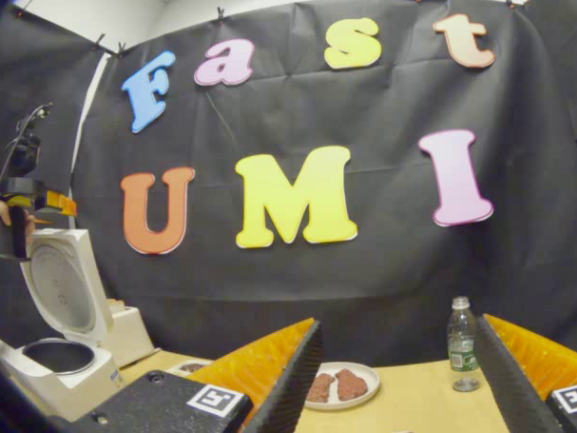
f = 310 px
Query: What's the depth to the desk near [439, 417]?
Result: 378 millimetres.
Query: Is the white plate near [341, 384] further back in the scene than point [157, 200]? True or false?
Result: False.
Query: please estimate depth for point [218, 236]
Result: 942 millimetres.
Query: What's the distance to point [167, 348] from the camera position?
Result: 923 millimetres.
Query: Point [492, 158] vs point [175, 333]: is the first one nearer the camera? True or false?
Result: True.
